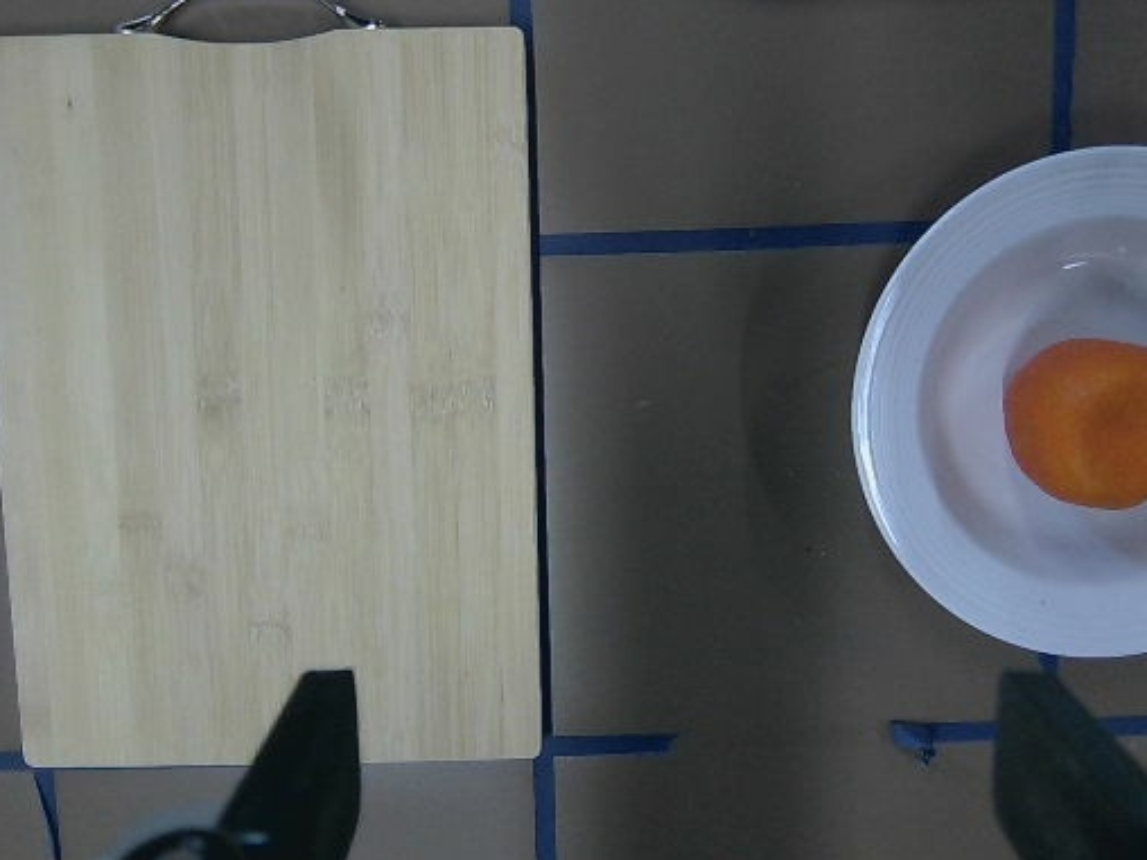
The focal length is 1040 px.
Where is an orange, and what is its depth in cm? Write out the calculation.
Position in the image: (1102, 418)
Edge pixels: (1102, 339), (1102, 506)
Span in pixels = 506 - 339 = 167 px
True span ≈ 7.0 cm
Depth = focal length × true span / span in pixels = 1040 × 7.0 / 167 = 43.6 cm
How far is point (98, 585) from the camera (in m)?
0.486
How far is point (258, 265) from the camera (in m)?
0.469
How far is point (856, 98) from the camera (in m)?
0.469
